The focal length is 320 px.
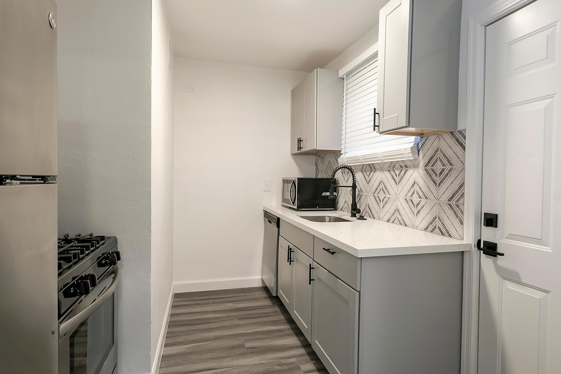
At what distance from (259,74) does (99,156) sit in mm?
2343

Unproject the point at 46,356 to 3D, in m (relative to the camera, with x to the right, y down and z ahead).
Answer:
(-0.45, 0.32, 0.61)

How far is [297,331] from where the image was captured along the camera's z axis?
2513mm

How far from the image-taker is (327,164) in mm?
3490

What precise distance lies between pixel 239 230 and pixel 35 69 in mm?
3056

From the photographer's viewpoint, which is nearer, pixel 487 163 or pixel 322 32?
pixel 487 163

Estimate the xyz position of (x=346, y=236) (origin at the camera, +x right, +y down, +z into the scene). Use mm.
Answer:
(368, 275, 1755)

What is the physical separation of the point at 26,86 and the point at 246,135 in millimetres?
3030

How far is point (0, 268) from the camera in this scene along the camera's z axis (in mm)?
474

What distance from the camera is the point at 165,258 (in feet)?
8.31

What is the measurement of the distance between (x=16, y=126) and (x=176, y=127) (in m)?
2.95

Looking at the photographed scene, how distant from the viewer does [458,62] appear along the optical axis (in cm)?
174

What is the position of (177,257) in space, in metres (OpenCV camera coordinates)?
(-1.09, 0.75, 3.38)

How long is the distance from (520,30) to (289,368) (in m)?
2.20

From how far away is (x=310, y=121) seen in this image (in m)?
3.14

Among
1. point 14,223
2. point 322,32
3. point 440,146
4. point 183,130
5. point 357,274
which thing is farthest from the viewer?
point 183,130

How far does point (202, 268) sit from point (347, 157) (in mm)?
1937

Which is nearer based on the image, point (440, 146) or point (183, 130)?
point (440, 146)

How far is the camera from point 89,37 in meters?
1.62

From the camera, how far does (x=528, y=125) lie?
1.38 m

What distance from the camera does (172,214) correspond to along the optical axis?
317 cm

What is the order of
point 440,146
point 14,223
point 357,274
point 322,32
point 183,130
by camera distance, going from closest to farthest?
point 14,223
point 357,274
point 440,146
point 322,32
point 183,130
